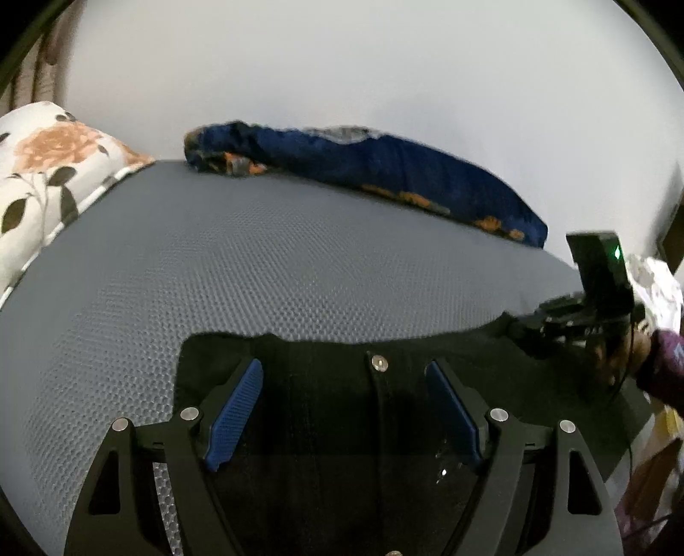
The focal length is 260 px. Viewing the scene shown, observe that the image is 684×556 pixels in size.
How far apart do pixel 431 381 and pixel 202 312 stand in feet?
0.575

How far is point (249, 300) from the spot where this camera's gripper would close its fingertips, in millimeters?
118

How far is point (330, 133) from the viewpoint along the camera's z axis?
1.315 feet

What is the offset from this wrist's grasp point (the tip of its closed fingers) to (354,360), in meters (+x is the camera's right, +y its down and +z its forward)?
(0.007, 0.006, 0.014)

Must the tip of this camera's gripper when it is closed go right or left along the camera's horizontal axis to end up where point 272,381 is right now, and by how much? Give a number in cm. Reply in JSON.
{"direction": "left", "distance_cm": 3.5}

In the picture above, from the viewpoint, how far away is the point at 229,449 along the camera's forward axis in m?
0.066

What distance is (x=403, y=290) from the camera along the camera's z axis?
281 millimetres

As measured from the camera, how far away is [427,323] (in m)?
0.253

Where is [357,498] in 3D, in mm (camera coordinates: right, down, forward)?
(7, 98, 94)

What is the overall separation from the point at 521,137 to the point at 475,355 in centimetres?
58.2

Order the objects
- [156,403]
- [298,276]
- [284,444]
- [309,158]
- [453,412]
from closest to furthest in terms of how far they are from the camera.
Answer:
[453,412] → [284,444] → [156,403] → [298,276] → [309,158]

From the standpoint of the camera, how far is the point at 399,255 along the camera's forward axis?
331 mm

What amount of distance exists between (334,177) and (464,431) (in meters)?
0.433

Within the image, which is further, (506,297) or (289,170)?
(289,170)

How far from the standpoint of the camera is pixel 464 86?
38.3 cm

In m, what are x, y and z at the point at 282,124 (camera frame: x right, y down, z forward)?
(-0.118, -0.320, 0.435)

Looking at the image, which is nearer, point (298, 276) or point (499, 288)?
point (298, 276)

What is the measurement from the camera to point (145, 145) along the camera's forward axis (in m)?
0.397

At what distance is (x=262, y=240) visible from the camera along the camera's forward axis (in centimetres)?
27.9

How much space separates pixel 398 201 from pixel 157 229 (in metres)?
0.401

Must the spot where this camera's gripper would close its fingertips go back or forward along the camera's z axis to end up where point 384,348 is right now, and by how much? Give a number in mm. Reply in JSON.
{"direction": "forward", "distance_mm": 28}

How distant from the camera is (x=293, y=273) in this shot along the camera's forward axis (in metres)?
0.253

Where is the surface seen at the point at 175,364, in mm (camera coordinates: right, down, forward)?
(-117, 54, 152)

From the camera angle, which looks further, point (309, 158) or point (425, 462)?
point (309, 158)

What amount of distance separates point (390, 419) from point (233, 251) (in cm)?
21.5

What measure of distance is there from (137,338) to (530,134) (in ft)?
2.592

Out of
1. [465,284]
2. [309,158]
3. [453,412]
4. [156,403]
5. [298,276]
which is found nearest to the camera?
[453,412]
